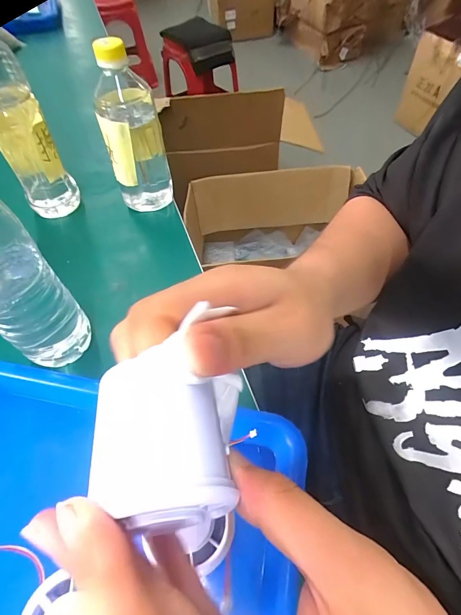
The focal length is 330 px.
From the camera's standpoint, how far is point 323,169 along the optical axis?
1.002m

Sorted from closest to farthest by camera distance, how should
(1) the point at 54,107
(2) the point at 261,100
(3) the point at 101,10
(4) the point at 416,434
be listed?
(4) the point at 416,434
(1) the point at 54,107
(2) the point at 261,100
(3) the point at 101,10

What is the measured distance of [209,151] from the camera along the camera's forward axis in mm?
1103

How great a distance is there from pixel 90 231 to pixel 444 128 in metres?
0.388

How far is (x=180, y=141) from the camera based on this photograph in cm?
103.8

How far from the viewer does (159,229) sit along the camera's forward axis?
45.4cm

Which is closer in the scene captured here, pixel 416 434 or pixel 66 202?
pixel 416 434

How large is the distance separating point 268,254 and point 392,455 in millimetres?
1003

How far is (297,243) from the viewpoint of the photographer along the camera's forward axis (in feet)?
4.050

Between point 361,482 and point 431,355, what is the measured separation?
139mm

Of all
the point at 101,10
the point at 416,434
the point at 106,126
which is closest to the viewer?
the point at 416,434

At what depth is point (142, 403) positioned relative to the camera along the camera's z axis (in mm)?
129

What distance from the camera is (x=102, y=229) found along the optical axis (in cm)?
43.3

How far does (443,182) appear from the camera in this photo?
0.837 ft

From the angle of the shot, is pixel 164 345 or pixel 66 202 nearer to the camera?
pixel 164 345

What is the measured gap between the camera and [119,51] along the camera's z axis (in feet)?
1.031

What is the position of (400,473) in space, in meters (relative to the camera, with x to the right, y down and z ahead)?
(0.132, 0.129, 0.261)

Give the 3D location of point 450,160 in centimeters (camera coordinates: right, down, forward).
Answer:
(16.4, -10.9, 25.0)

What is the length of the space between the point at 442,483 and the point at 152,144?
1.461 feet

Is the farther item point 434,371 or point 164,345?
point 434,371

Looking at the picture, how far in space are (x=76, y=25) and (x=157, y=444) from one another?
150.7 cm

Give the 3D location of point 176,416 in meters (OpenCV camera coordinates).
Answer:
(-0.021, 0.042, 0.129)

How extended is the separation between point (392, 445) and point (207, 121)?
0.988 metres
